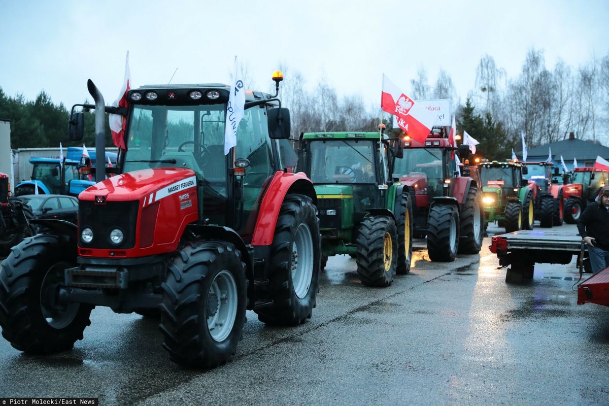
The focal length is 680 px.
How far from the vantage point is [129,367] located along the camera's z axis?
5.69 m

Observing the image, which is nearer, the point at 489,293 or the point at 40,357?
the point at 40,357

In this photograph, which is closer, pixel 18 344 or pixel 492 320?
pixel 18 344

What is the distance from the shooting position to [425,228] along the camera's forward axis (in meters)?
14.7

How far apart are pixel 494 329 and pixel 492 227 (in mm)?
18390

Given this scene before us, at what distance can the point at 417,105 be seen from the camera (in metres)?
13.2

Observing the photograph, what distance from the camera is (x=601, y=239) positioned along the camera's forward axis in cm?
893

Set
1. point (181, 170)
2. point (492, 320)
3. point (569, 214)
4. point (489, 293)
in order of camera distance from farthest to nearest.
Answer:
point (569, 214), point (489, 293), point (492, 320), point (181, 170)

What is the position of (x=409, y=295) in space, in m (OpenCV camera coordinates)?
(1.47, 1.29, 9.55)

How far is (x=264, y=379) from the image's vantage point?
5352 millimetres

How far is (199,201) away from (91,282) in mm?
1289

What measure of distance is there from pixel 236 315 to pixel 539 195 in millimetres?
20423

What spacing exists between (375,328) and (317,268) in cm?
109

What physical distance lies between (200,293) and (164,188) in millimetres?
973

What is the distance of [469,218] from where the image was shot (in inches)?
573

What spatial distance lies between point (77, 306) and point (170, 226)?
1.30m

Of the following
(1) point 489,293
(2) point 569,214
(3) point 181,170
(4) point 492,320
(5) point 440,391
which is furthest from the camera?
(2) point 569,214

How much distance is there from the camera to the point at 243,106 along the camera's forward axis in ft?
20.9

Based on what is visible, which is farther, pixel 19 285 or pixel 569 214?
pixel 569 214

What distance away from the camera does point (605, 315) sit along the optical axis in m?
8.12

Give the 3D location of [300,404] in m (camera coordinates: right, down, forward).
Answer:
(-0.03, 1.41, 4.78)

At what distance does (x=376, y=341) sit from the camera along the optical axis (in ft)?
22.0

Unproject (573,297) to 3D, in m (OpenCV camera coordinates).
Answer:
(3.77, 1.32, 9.57)
